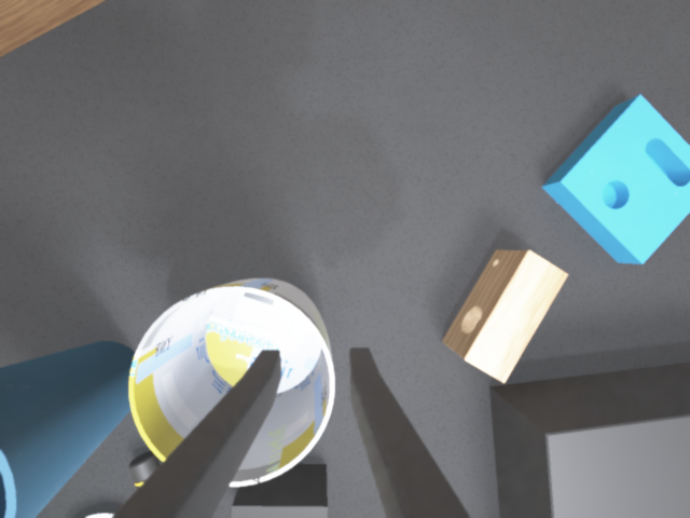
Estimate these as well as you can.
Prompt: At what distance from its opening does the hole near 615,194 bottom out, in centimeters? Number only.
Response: 1.0

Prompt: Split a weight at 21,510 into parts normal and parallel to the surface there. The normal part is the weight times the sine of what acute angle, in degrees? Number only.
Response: 5

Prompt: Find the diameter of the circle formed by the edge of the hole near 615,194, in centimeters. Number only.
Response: 1.8

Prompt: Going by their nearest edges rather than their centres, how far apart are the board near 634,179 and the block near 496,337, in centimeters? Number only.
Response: 4.6

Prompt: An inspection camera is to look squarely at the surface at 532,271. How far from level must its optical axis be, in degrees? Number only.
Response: 90

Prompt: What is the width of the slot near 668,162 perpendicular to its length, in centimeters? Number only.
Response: 1.4

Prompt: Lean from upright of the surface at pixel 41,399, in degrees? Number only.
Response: 5

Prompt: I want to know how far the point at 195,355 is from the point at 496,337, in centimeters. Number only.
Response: 16.8

